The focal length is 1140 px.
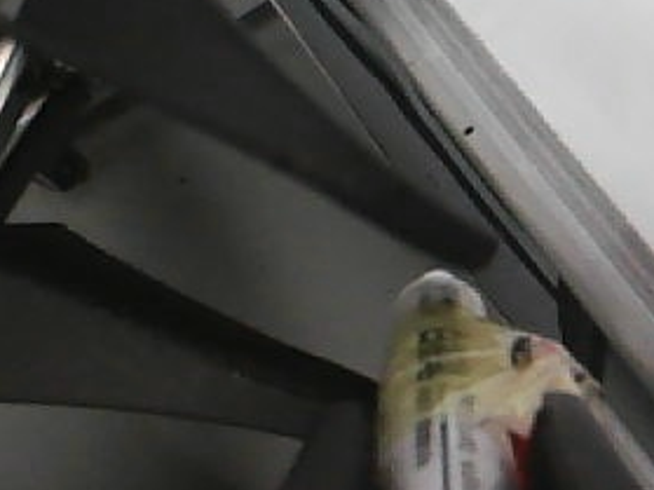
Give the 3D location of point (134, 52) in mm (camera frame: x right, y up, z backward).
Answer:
(-26, 26, -160)

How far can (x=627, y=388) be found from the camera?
23.9cm

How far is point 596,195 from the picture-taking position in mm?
241

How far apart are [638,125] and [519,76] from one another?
3.2 centimetres

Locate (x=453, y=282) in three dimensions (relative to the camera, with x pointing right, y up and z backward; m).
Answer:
(0.016, -0.005, -0.148)

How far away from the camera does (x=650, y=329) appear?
0.764 ft

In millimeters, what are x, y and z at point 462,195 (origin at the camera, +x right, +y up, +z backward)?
(32, 12, -270)

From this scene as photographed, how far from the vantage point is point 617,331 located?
0.778 feet

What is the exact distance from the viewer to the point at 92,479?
1.128 meters

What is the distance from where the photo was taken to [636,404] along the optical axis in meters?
0.237

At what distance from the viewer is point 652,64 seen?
228 mm

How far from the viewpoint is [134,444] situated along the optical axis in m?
1.138

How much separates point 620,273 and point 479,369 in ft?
0.419

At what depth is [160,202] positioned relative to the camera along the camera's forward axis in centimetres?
126.7

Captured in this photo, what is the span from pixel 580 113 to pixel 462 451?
152 mm
